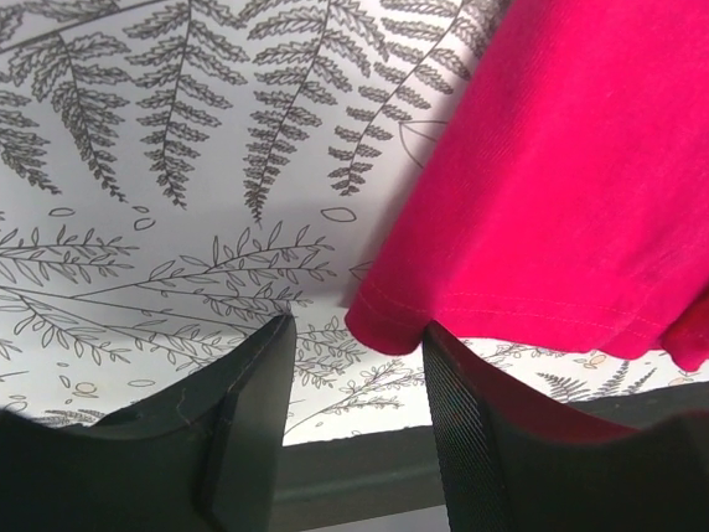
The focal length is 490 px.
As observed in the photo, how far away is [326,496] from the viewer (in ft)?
0.879

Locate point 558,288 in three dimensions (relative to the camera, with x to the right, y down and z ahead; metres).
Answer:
(0.065, 0.007, 0.155)

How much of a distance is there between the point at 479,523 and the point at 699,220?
120 millimetres

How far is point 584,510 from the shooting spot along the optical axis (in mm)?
47

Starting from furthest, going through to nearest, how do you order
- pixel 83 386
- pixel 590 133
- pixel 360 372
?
pixel 360 372
pixel 83 386
pixel 590 133

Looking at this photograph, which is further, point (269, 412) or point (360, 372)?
point (360, 372)

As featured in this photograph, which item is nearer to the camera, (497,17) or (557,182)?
(497,17)

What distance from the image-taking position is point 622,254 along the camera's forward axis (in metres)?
0.149

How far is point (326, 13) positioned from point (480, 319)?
0.104 meters

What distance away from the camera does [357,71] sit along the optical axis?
3.81 inches

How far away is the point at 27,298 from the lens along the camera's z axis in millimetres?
123

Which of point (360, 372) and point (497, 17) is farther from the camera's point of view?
point (360, 372)

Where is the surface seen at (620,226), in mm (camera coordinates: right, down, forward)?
(77, -11, 139)

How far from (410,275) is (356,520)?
243mm

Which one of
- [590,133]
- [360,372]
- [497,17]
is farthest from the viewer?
[360,372]

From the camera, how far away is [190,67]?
90 mm

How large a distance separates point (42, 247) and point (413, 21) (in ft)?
0.314

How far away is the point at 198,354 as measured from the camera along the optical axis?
153mm

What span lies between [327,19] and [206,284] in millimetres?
75

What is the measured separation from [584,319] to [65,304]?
6.31 inches

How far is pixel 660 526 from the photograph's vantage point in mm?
35

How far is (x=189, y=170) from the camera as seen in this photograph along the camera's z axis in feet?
0.345

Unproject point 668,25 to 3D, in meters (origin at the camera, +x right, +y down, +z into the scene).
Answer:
(0.064, -0.049, 0.097)
